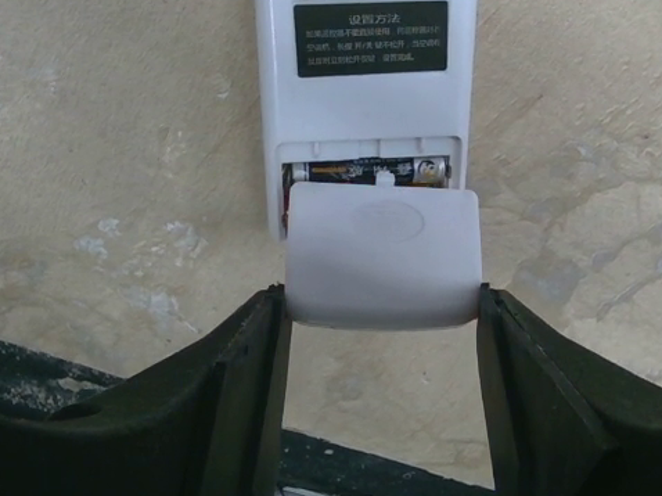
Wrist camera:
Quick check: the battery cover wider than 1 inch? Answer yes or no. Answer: Yes.
